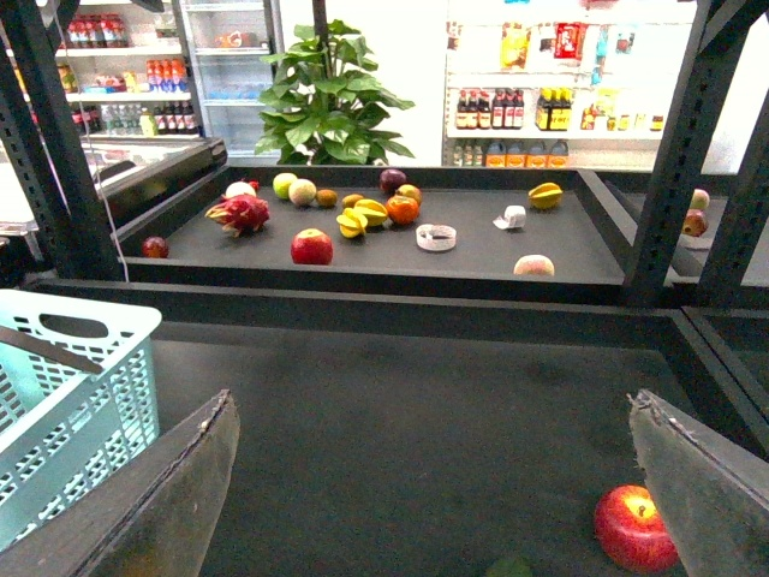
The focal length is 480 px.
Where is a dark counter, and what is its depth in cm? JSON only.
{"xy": [409, 421], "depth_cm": 67.1}
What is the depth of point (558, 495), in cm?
56.2
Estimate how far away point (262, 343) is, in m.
0.833
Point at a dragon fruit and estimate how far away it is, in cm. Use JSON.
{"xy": [242, 215], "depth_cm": 119.7}
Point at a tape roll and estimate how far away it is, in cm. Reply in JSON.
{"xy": [435, 236], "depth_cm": 116.6}
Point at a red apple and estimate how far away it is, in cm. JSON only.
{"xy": [633, 527], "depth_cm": 46.6}
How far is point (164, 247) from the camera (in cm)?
111.3
